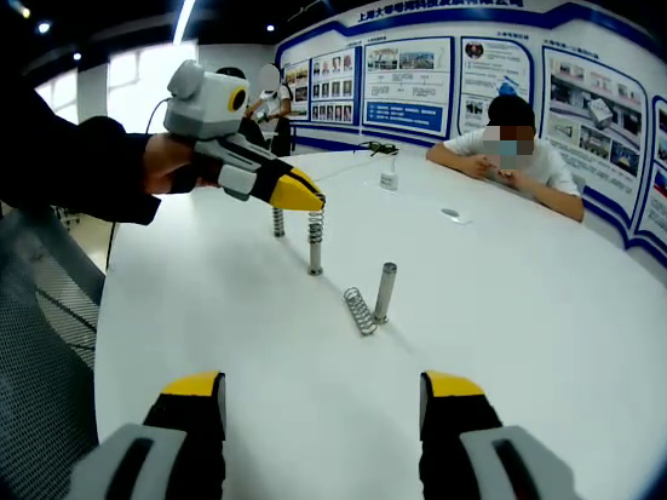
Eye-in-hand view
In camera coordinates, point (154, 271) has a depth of 26 centimetres.
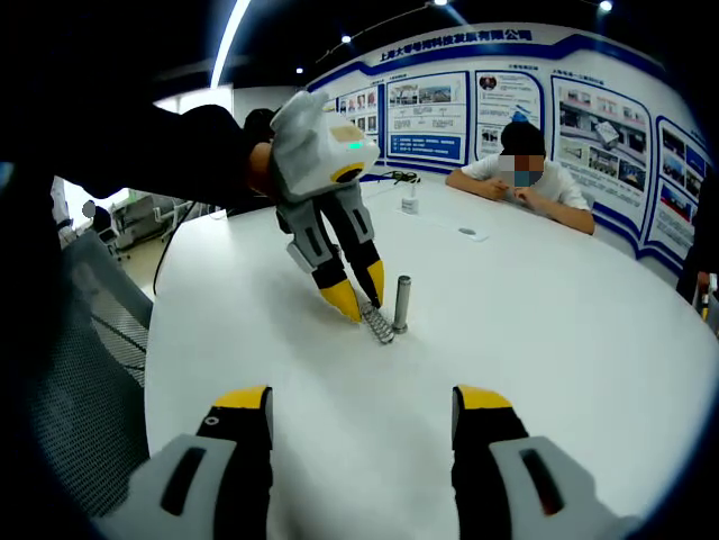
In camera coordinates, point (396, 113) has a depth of 234 centimetres.
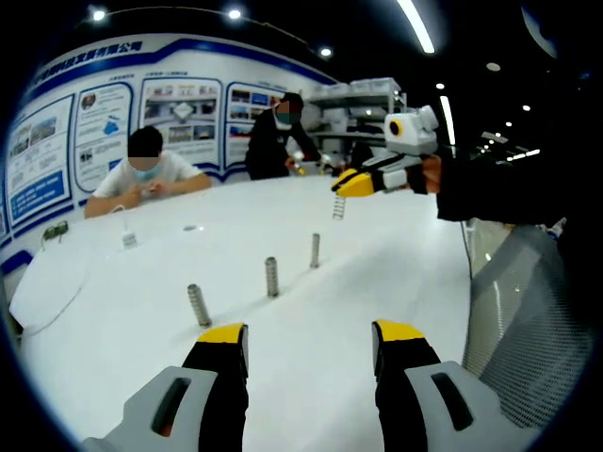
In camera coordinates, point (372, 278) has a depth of 30 centimetres.
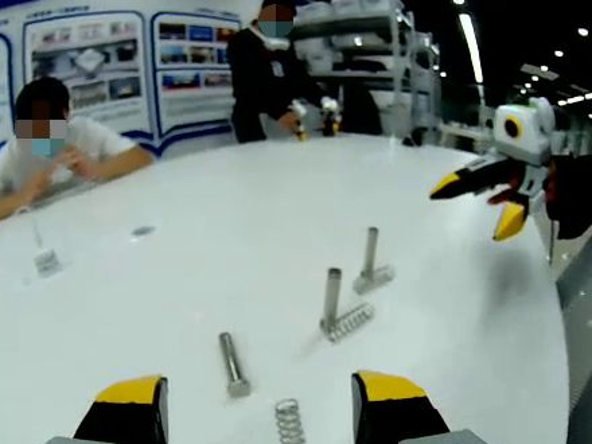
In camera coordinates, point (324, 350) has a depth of 21 centimetres.
